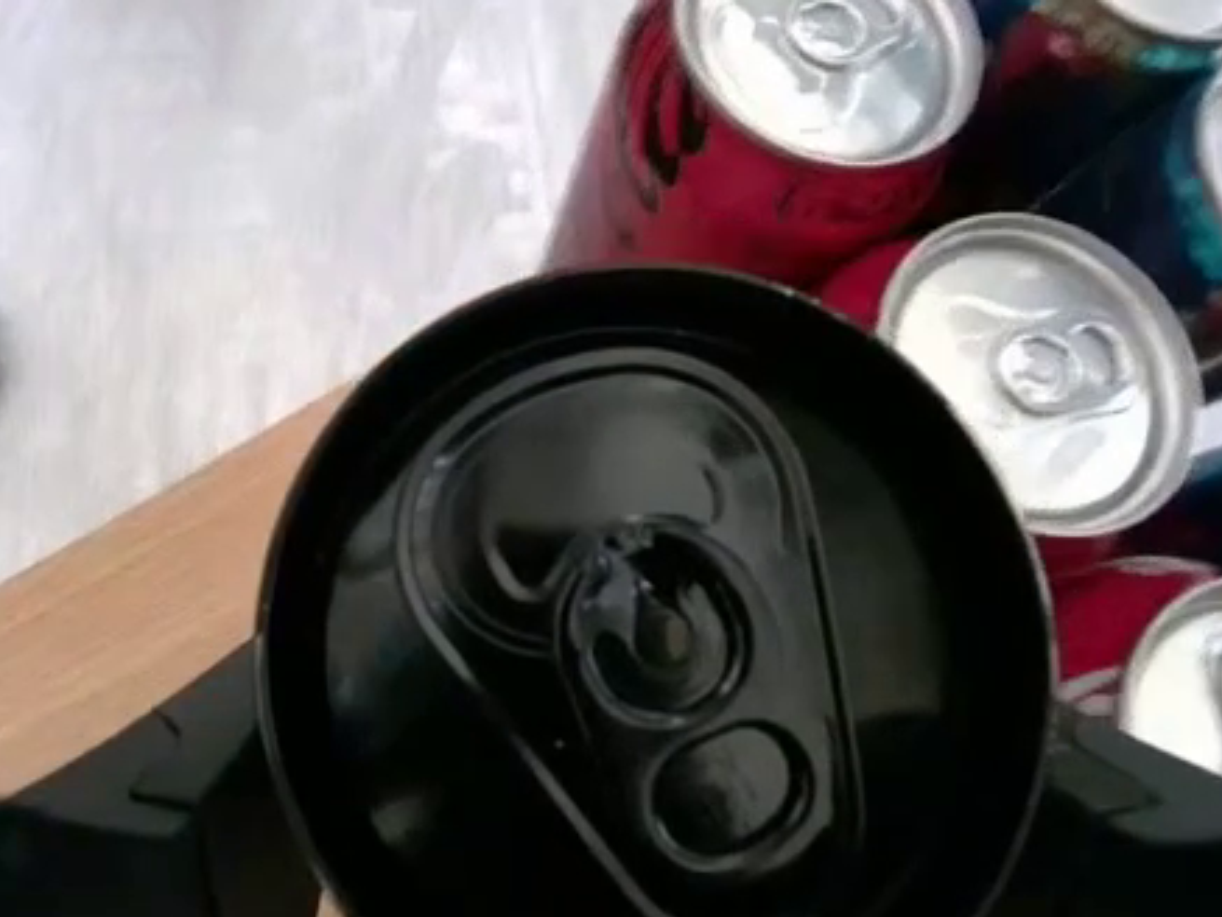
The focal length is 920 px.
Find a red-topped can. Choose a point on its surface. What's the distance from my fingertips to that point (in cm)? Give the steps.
Where the fingertips would meet: at (594, 655), depth ≈ 10.9 cm
Red-topped can: at (784, 107), depth ≈ 14.8 cm
Forward = object depth − fingertip depth = 14.8 − 10.9 = 3.9 cm
Right of the fingertips ≈ 3.5 cm
Down from the fingertips ≈ -8.2 cm
Total distance = √(forward² + right² + down²) = √(3.9² + 3.5² + (-8.2)²) = 9.7 cm
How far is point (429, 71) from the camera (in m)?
0.34
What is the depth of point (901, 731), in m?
0.07
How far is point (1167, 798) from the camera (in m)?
0.07
